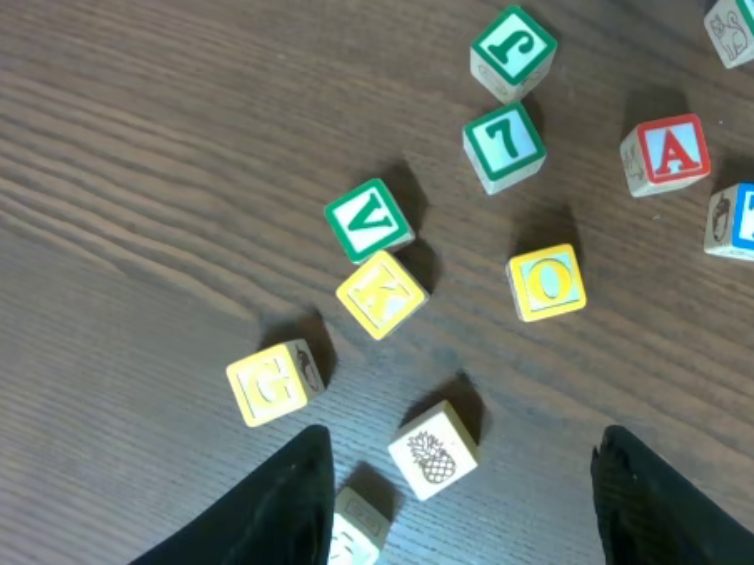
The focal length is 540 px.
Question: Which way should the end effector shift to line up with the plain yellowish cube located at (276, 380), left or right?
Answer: left

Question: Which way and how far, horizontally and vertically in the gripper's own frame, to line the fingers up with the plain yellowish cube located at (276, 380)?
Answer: 8.2 cm left / 8.2 cm down

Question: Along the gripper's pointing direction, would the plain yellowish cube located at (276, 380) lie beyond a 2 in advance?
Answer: yes

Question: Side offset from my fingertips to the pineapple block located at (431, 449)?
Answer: 1.2 cm left

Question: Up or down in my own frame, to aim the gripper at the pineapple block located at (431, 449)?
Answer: down

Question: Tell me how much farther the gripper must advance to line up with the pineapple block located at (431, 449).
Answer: about 10.9 cm

